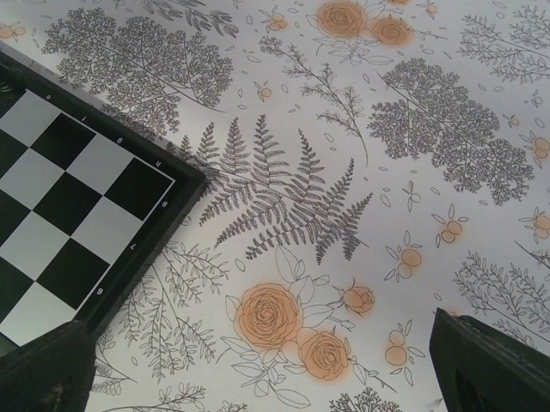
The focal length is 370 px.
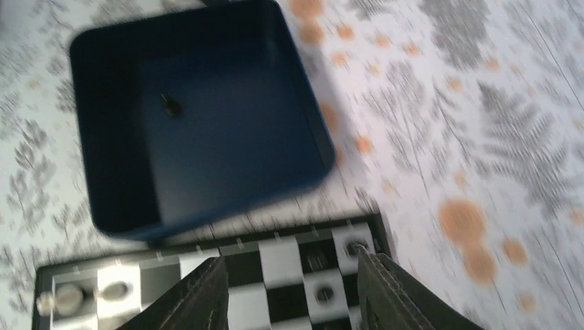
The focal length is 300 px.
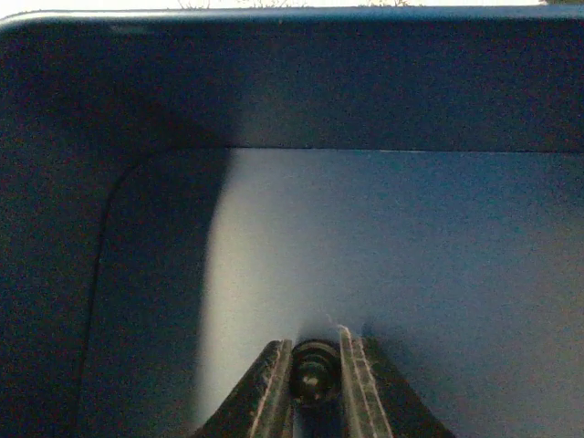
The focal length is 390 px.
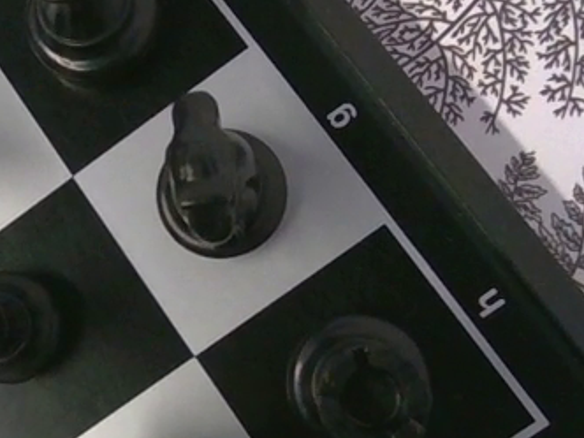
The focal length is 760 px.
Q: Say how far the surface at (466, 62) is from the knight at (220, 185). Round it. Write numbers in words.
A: Six centimetres
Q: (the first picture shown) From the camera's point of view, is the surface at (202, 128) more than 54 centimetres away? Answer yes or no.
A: No
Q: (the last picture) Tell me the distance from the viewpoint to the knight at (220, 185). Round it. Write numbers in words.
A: Eight centimetres
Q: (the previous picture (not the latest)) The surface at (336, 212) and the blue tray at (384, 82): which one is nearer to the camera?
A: The blue tray at (384, 82)
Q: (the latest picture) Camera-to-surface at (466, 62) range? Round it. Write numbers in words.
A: Thirteen centimetres
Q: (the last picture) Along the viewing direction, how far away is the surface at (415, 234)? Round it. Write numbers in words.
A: Eleven centimetres
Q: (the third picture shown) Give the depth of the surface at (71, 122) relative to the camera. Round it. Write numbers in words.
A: Nine centimetres
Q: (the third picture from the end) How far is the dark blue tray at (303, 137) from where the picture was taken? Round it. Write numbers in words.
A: Twenty-nine centimetres
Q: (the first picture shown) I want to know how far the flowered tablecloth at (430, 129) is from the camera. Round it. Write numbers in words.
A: Twenty-seven centimetres
